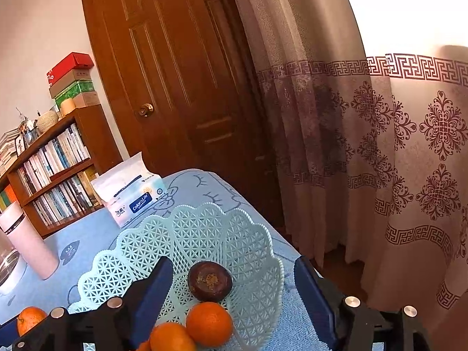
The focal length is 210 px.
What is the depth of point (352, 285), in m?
0.796
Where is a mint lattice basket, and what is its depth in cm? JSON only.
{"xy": [192, 235], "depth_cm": 24.8}
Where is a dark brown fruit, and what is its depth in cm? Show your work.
Position in the image: (209, 282)
Edges: (187, 281), (232, 281)
Size in the image = 232 - 187 = 45 px
True size ≈ 4.1 cm
Depth = focal length * true size / size in the image = 210 * 4.1 / 45 = 19.1 cm
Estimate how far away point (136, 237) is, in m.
0.248
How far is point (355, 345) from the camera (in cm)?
4.8
